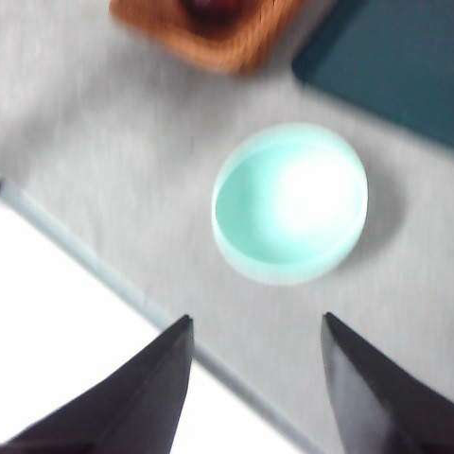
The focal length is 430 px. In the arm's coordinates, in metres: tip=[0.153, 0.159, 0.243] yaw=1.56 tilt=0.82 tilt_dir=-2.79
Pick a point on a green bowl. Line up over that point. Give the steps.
Green bowl: pixel (290, 194)
Where the gripper would land: (361, 372)
Error right in the image ≈ -0.048 m
Error up in the image ≈ 0.149 m
Image right, in the arm's axes = (cos(yaw), sin(yaw)) = (cos(1.56), sin(1.56)) = (0.011, 1.000)
Image up, in the arm's axes = (-sin(yaw), cos(yaw)) = (-1.000, 0.011)
Move = error right · image right + error up · image up = -0.048 · (0.011, 1.000) + 0.149 · (-1.000, 0.011) = (-0.150, -0.046) m
New position = tip + move = (0.153, 0.159) + (-0.150, -0.046) = (0.003, 0.113) m
Length of the move = √((-0.150)² + (-0.046)²) = 0.157 m
Lined up before the move (within 0.02 m)? 0.157 ≥ 0.02, so no
